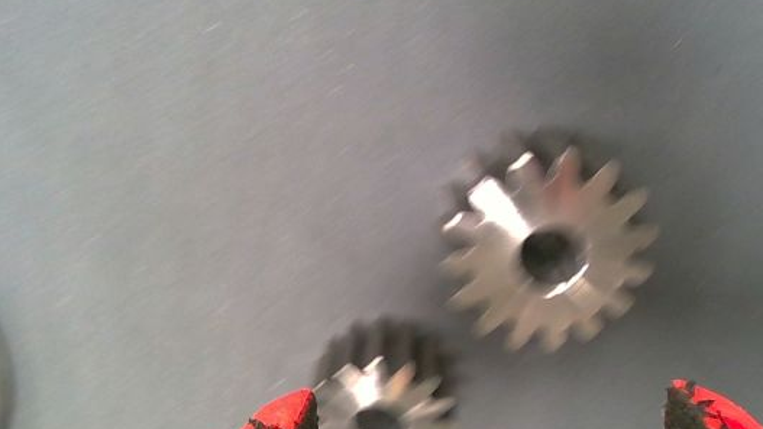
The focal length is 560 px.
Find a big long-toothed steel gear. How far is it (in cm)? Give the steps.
Location: (549, 242)
Opposite edges: (456, 248), (643, 248)
Apparent size = 643 − 456 = 187 px
Actual size ≈ 4.7 cm
Depth = focal length × actual size / apparent size = 560 × 4.7 / 187 = 14.1 cm
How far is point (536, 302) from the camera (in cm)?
13.6
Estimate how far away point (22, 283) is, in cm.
15.8
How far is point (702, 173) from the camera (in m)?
0.158
